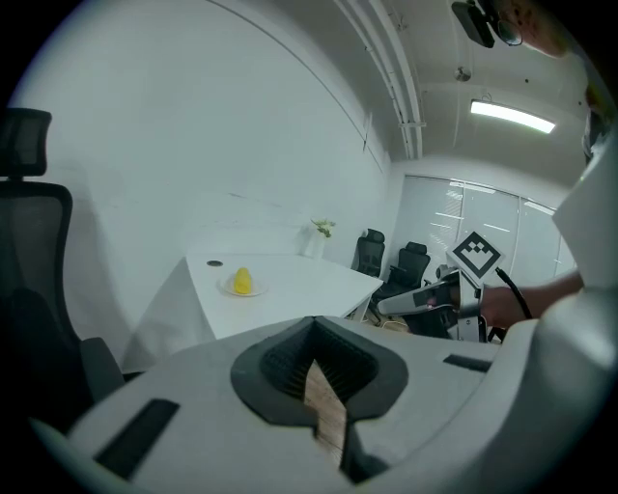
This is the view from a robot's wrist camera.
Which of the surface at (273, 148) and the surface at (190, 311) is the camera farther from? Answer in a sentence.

Of the surface at (273, 148) and the surface at (190, 311), the more remote from the camera is the surface at (273, 148).

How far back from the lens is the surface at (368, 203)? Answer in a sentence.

The camera sees the surface at (368, 203) at a depth of 1891 mm.

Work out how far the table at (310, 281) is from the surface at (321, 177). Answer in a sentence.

From the table at (310, 281) to the surface at (321, 177) it is 845 mm.

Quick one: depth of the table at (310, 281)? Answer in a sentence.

The camera sees the table at (310, 281) at a depth of 630 mm.

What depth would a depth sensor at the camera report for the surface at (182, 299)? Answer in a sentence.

Relative to the camera, the surface at (182, 299) sits at a depth of 568 mm.

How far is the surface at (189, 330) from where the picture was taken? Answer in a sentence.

In camera coordinates, the surface at (189, 330) has a depth of 612 mm.

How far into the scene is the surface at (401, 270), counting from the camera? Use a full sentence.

The distance from the camera to the surface at (401, 270) comes out to 1937 mm.

